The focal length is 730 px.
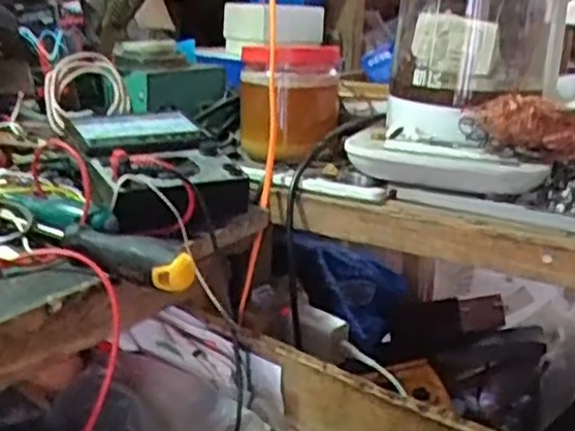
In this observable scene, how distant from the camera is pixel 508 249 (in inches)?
21.08

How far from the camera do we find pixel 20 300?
43.0 cm

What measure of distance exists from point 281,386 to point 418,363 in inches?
15.49

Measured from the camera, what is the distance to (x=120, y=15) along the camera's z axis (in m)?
0.749

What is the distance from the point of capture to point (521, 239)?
533 mm

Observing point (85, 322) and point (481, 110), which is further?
point (481, 110)

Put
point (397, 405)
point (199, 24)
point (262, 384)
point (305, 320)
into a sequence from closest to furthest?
1. point (397, 405)
2. point (262, 384)
3. point (305, 320)
4. point (199, 24)

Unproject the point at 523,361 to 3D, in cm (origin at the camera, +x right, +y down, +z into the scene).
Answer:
(30.0, 18.6, 93.5)

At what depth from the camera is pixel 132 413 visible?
52.3 centimetres

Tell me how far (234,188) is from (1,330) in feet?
0.697

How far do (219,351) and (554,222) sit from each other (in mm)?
265

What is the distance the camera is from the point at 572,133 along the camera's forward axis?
1.880 feet

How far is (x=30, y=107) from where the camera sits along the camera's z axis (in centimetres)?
74.4

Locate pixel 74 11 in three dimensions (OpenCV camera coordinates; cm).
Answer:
(-21.3, -20.4, 73.0)

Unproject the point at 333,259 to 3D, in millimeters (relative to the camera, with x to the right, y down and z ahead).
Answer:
(61, 57, 960)

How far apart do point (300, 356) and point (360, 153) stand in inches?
6.83

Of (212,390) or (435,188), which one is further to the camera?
(435,188)

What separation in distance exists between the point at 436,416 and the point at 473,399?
18.59 inches

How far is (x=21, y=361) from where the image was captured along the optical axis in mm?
461

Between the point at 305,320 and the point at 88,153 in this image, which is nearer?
the point at 88,153

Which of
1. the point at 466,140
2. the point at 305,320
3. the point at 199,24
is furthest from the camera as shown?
the point at 199,24

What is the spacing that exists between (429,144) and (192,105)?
27.9 centimetres

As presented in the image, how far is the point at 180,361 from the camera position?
1.845 ft
